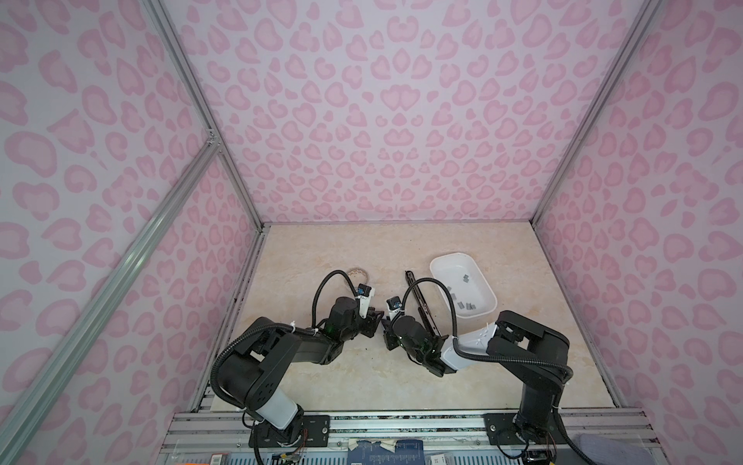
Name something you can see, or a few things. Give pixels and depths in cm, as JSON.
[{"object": "black stapler", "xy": [426, 316], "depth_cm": 93.3}, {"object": "white plastic tray", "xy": [471, 294], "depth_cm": 100.8}, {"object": "clear tape roll", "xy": [355, 274], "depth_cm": 106.5}]
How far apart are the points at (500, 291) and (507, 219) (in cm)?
38.8
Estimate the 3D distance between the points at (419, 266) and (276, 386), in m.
0.705
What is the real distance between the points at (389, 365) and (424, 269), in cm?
37.4
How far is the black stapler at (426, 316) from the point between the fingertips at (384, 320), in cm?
13.7
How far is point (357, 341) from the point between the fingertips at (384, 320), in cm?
10.7
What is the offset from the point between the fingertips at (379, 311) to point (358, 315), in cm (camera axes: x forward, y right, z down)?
-9.5, -5.9, -1.0
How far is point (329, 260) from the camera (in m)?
1.112
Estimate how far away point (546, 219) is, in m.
1.206
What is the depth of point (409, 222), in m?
1.252
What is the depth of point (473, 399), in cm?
81.3
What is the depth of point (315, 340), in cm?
62.0
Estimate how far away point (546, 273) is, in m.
1.065
